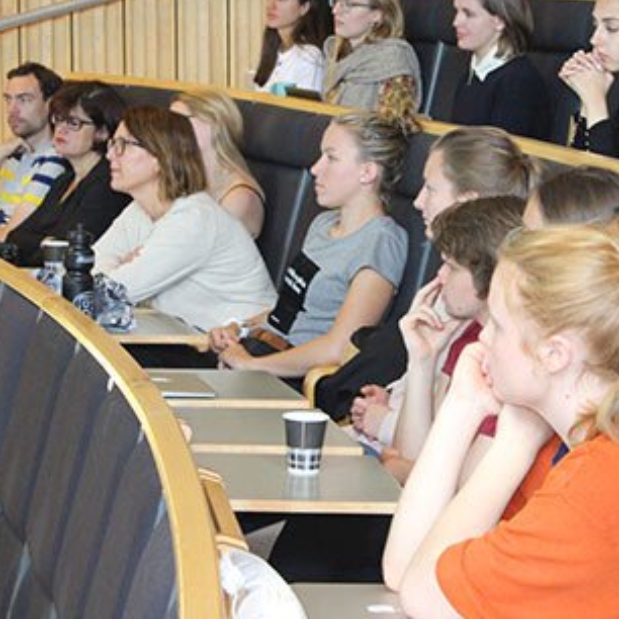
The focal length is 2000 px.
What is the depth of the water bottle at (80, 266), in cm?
440.2
